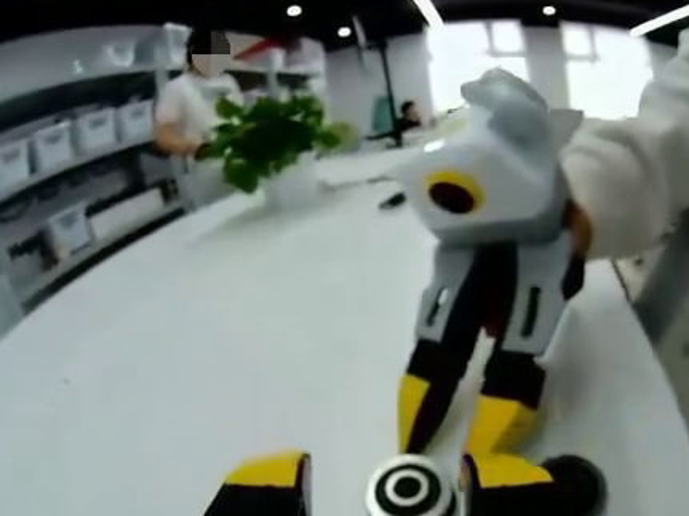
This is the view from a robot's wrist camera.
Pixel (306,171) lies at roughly 31.7 in from the camera.
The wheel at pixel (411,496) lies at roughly 4.7 in from the camera.
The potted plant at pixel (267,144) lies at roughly 28.5 in from the camera.
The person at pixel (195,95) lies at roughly 53.2 in from the camera.
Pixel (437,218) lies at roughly 6.7 in from the camera.
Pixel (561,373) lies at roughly 7.3 in from the camera.
